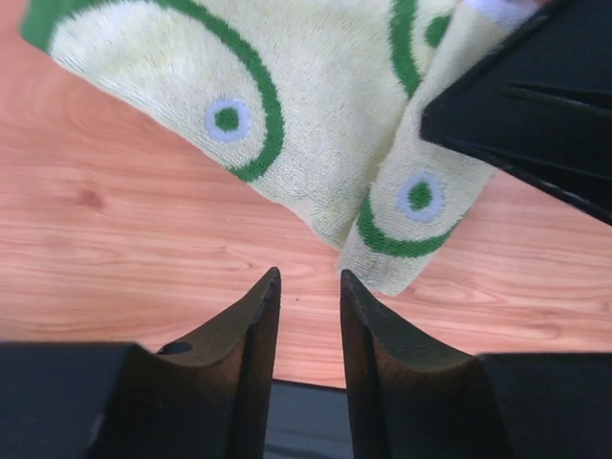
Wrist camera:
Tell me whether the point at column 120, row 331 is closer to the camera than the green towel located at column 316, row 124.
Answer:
no
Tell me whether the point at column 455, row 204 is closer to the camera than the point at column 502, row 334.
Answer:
yes
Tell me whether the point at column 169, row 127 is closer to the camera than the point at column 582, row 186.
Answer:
no
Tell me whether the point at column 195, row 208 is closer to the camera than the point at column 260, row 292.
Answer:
no
